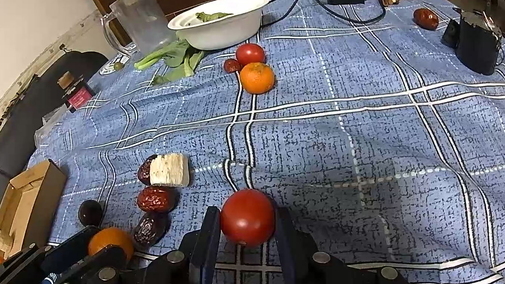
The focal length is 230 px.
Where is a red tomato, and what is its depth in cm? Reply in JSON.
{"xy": [247, 216], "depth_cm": 10.8}
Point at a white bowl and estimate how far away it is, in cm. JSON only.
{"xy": [244, 23], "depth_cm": 26.2}
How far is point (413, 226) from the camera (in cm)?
9.4
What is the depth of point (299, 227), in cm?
12.1
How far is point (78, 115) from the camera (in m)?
0.346
